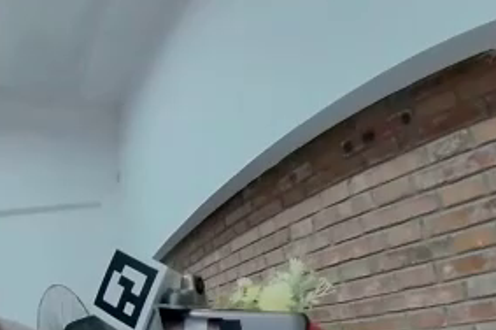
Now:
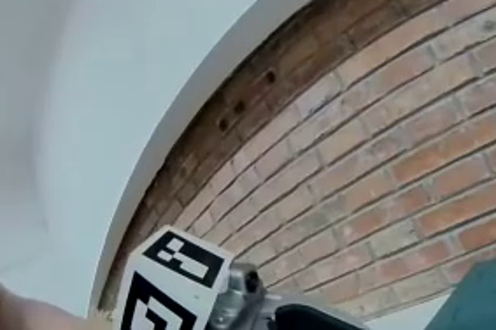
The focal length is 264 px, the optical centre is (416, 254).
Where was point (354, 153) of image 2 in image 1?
[471, 204]
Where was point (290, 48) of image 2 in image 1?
[428, 97]
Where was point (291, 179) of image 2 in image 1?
[406, 212]
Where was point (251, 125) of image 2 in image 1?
[377, 155]
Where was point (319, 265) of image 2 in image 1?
[412, 293]
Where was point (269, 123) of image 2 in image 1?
[395, 158]
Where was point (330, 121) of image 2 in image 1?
[455, 172]
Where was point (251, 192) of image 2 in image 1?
[361, 213]
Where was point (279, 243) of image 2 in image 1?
[376, 264]
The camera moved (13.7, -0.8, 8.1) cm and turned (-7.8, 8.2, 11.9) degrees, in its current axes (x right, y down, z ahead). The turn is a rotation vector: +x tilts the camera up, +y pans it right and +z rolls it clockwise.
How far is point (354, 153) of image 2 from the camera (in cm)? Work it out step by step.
Match in image 1: (471, 204)
Lens distortion: too large to triangulate
Estimated depth: about 52.4 cm
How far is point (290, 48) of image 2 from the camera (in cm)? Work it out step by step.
Match in image 1: (428, 97)
Lens distortion: too large to triangulate
Estimated depth: about 46.8 cm
